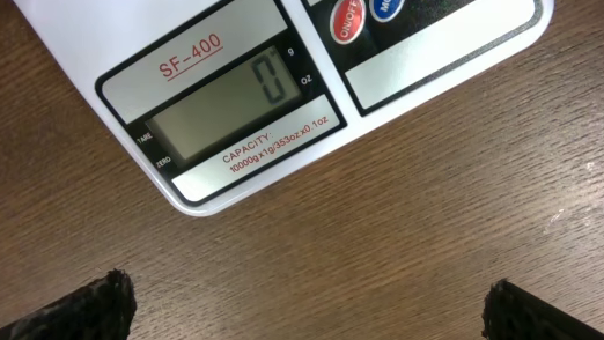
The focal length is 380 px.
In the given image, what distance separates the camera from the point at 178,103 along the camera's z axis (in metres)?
0.130

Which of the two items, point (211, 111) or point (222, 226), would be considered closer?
point (211, 111)

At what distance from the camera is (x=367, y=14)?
120 millimetres

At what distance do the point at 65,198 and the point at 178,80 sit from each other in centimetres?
8.3

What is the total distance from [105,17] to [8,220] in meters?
0.109

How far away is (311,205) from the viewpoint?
0.526 ft

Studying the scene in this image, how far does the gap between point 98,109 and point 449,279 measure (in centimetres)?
15.8

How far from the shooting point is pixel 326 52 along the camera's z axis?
124 mm

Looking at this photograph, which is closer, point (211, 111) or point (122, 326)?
point (122, 326)

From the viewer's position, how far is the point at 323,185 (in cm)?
15.7

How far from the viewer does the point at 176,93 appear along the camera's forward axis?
0.421ft

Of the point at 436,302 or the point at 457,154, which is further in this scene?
the point at 436,302

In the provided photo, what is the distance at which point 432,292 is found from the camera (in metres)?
0.171

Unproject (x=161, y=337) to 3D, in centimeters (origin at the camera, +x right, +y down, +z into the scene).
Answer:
(-6.8, 8.1, 18.4)

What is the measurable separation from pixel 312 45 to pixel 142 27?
0.179 feet

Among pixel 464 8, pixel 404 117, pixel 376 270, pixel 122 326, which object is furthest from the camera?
pixel 376 270

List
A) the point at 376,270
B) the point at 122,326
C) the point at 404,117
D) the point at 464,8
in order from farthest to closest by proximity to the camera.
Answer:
the point at 376,270, the point at 404,117, the point at 464,8, the point at 122,326

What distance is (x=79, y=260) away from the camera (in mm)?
174

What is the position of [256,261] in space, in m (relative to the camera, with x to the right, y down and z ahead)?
(-0.020, 0.041, 0.170)

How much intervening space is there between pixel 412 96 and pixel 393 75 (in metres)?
0.011

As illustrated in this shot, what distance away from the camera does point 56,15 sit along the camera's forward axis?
12.0 centimetres

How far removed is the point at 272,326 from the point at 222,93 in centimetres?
11.4

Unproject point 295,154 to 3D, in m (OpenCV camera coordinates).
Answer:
(-0.002, -0.006, 0.138)
